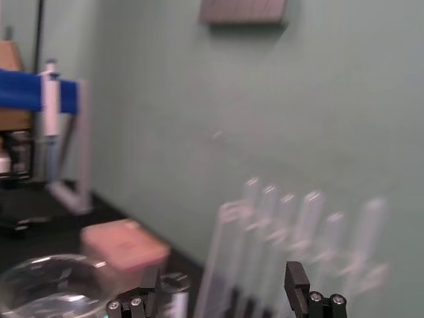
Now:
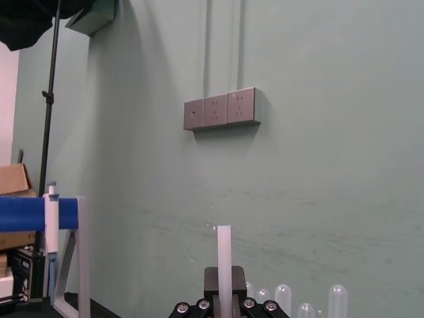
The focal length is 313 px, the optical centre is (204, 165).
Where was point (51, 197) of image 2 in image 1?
[50, 75]
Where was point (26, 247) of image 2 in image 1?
[19, 132]
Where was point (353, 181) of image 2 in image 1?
[380, 102]
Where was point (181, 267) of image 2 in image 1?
[178, 168]
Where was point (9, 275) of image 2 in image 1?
[4, 156]
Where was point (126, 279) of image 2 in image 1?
[121, 173]
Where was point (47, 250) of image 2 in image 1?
[46, 132]
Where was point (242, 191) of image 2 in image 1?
[254, 98]
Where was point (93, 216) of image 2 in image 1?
[90, 108]
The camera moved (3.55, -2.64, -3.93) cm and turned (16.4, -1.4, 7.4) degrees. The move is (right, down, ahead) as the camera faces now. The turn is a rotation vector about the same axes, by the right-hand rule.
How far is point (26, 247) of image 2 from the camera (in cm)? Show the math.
Same point in image 1: (19, 132)
Lens distortion: small
Without the rotation = (19, 132) rotated by (-16.4, 1.4, -7.4) degrees = (28, 246)
Disparity in x = 28 - 26 = 2 px, too small to triangulate
Estimated depth: about 170.9 cm
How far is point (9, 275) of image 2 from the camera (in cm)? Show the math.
Same point in image 1: (4, 156)
Lens distortion: small
Without the rotation = (4, 156) rotated by (-16.4, 1.4, -7.4) degrees = (12, 273)
Disparity in x = 12 - 9 = 3 px, too small to triangulate
Estimated depth: about 161.2 cm
